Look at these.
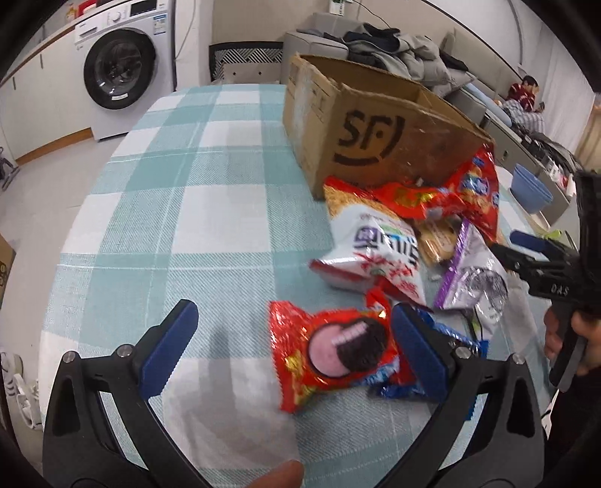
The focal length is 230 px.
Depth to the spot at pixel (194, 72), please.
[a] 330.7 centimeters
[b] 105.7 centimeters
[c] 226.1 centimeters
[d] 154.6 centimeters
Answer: b
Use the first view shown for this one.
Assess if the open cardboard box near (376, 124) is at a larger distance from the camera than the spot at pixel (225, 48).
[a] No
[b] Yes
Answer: a
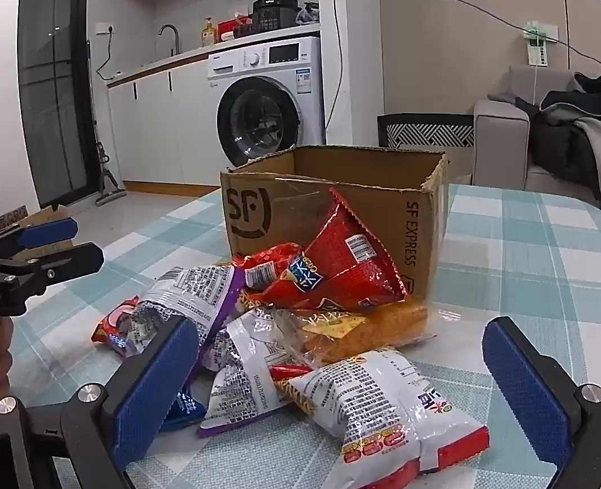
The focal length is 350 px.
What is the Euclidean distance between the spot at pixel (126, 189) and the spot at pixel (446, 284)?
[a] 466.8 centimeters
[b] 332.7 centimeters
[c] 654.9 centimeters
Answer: b
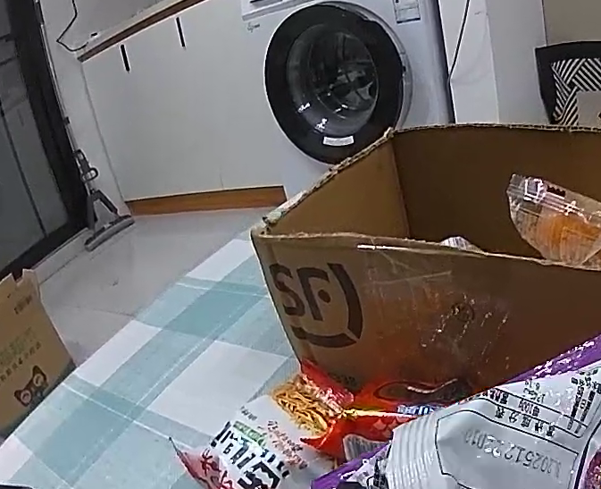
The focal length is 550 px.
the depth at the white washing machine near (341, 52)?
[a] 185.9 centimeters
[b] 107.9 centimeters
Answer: a
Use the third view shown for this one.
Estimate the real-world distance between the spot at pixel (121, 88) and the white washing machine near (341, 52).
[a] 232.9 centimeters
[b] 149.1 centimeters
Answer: b
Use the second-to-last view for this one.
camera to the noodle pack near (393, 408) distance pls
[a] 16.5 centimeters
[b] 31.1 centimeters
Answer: a
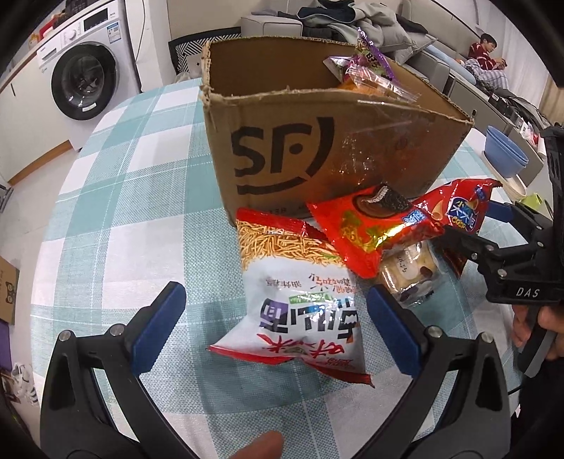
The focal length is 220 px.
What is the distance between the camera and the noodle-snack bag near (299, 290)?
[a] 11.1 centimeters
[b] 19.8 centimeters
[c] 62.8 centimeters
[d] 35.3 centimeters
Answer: a
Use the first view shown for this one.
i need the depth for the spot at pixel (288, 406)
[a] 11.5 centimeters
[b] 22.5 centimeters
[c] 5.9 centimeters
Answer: a
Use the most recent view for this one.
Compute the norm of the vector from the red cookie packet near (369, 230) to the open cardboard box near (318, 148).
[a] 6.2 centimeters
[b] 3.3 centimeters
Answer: a
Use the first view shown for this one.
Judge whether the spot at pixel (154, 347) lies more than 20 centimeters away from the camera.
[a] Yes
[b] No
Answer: b
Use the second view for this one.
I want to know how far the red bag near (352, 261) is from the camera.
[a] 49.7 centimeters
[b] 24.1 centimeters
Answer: b
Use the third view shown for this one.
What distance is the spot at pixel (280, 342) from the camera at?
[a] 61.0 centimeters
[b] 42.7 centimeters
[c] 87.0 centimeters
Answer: b
